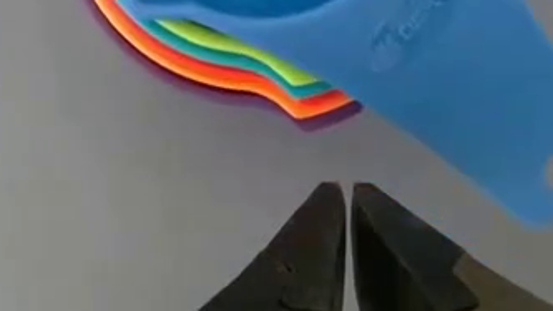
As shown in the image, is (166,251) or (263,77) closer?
(263,77)

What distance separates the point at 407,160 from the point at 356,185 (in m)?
0.089

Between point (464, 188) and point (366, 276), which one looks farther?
point (464, 188)

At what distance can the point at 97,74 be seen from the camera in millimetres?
186

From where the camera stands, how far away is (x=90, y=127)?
18.9cm

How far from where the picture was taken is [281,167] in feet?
0.628

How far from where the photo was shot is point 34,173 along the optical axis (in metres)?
0.191

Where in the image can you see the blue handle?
(492, 80)

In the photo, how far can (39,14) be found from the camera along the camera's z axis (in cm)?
18.3

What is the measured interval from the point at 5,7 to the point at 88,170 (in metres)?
0.062

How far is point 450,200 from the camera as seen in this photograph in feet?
0.633

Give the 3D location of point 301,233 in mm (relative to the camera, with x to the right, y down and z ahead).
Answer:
(4, 11, 82)

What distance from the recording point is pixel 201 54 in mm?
125

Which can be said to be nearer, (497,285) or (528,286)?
(497,285)

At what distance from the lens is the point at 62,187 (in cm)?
19.2

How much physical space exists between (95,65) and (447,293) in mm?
154

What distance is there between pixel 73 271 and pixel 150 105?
0.065 m

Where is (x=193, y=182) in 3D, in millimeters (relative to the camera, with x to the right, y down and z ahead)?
(-29, 9, 192)
